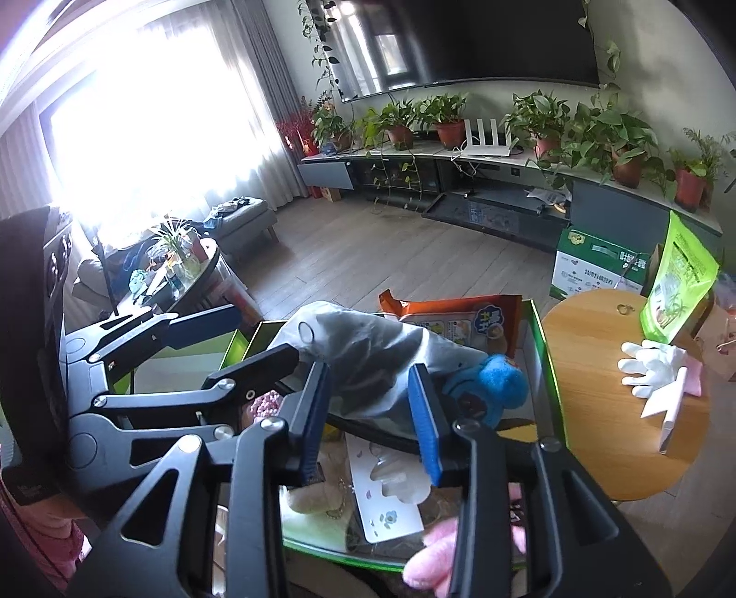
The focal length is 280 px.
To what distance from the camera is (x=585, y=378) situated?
305 millimetres

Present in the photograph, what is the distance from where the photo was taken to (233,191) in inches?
85.25

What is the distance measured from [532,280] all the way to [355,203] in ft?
4.671

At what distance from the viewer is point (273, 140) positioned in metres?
2.128

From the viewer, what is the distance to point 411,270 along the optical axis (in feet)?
4.177

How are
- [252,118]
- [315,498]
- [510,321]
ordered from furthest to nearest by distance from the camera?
[252,118]
[510,321]
[315,498]

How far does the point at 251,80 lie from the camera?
68.97 inches

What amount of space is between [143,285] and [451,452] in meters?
1.356

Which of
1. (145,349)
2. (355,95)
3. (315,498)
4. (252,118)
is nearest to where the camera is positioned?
(145,349)

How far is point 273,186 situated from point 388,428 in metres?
2.590

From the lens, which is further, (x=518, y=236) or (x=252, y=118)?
(x=252, y=118)

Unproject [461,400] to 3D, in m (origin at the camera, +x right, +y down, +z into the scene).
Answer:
(0.060, 0.067, 0.171)

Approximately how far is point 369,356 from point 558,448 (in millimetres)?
135

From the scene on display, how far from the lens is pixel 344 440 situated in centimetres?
19.1

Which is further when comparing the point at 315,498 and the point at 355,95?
the point at 355,95

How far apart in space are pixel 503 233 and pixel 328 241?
41.04 inches

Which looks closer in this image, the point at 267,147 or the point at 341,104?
the point at 341,104

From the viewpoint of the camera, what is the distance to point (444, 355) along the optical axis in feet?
0.573

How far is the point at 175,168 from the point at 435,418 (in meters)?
2.629

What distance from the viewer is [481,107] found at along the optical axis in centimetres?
106.9

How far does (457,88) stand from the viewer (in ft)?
3.517

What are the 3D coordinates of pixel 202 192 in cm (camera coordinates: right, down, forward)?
(-145.8, -92.3, 201.0)

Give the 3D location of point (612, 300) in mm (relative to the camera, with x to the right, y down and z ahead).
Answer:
(443, 1, 376)
